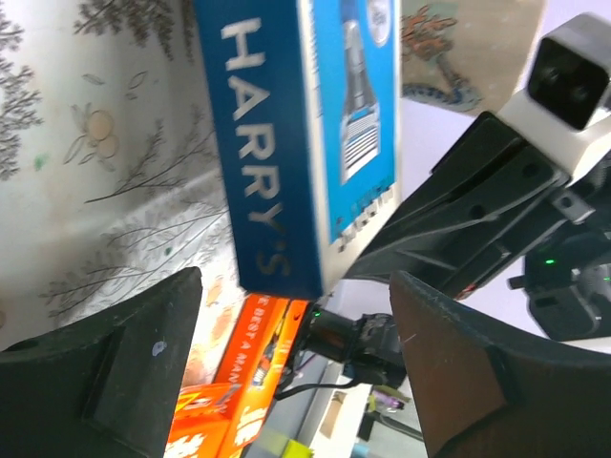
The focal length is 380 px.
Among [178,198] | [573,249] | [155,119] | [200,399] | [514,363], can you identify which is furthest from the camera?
[573,249]

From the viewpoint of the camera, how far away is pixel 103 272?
0.457 ft

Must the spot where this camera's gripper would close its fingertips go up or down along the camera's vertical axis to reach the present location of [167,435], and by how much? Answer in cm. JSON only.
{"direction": "down", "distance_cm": 4.4}

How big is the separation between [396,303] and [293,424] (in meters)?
0.702

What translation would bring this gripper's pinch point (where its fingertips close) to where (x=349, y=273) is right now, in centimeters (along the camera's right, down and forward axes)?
(2.9, 0.4, 5.0)

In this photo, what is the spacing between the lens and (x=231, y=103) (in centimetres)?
10.6

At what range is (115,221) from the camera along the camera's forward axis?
138 millimetres

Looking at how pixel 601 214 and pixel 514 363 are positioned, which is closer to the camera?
pixel 514 363

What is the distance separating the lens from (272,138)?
0.107m

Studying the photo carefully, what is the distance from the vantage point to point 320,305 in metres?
0.547

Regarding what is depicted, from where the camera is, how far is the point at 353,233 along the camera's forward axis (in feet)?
0.476

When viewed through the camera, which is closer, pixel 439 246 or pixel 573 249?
pixel 439 246

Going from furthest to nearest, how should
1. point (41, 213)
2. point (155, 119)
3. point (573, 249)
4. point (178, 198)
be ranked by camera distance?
point (573, 249) > point (178, 198) > point (155, 119) > point (41, 213)

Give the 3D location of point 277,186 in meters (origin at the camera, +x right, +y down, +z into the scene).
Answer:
(-0.006, -0.014, 0.112)

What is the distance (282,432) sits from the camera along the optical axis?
636 mm

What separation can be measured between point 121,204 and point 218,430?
169 millimetres

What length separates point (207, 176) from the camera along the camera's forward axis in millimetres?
187

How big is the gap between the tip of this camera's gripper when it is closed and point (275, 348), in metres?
0.191

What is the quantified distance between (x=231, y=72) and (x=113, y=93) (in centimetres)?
4.5

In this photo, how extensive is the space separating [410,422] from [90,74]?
10.789 feet

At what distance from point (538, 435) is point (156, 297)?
0.311 feet

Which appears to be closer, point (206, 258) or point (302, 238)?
point (302, 238)

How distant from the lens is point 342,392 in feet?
3.060

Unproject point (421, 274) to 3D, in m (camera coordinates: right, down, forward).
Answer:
(0.077, 0.026, 0.233)

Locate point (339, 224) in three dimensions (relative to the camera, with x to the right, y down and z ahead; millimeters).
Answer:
(14, -3, 131)

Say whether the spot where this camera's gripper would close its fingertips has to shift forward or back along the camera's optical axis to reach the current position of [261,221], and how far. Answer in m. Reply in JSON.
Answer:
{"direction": "back", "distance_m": 0.031}

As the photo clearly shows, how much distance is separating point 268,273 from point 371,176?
6.4cm
